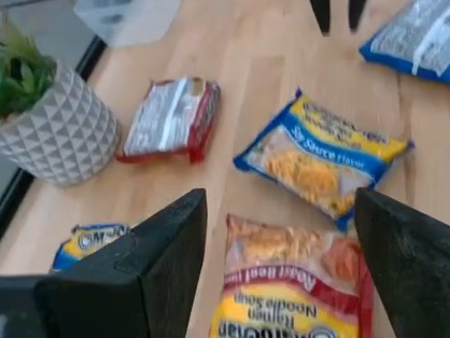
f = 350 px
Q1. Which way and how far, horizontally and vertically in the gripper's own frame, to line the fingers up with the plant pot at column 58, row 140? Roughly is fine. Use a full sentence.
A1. Aligning the claw with the plant pot at column 58, row 140 in the gripper frame takes 0.24 m to the left and 0.07 m down.

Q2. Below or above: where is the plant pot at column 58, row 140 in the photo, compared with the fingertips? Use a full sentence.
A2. In the photo, the plant pot at column 58, row 140 is above the fingertips.

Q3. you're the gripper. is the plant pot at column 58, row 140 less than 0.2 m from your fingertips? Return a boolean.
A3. false

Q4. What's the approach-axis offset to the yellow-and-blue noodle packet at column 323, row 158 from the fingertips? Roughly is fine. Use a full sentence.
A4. The fingertips would come level with the yellow-and-blue noodle packet at column 323, row 158 after a forward move of 0.21 m.

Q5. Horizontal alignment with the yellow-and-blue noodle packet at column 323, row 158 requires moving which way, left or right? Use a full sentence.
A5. To line up with the yellow-and-blue noodle packet at column 323, row 158, the gripper must shift right.

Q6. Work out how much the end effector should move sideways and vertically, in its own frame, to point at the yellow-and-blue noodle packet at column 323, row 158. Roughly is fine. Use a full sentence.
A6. To line the gripper up with the yellow-and-blue noodle packet at column 323, row 158 in its own frame, it should move 0.05 m to the right and 0.07 m down.

